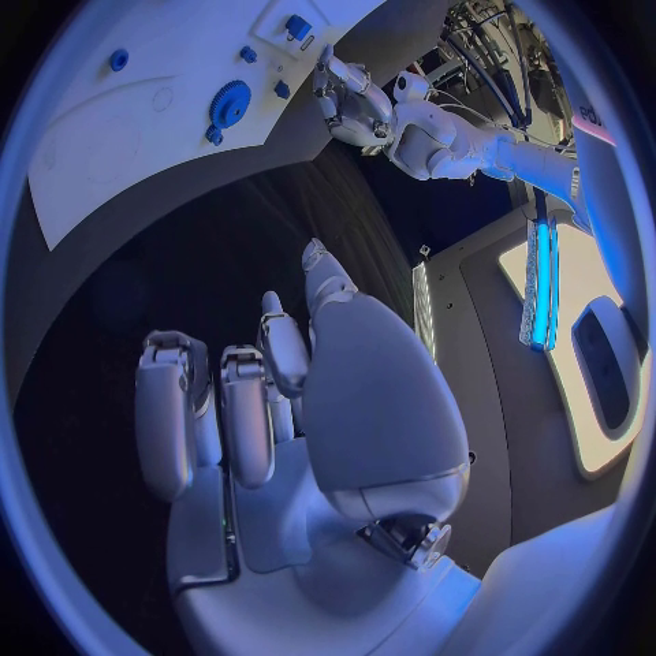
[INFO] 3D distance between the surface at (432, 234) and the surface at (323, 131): 109.1 inches
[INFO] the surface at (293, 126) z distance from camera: 13.6 inches
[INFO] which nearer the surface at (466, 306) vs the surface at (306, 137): The surface at (306, 137)
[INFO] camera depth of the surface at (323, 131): 19.2 inches
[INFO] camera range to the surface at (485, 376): 45.6 inches
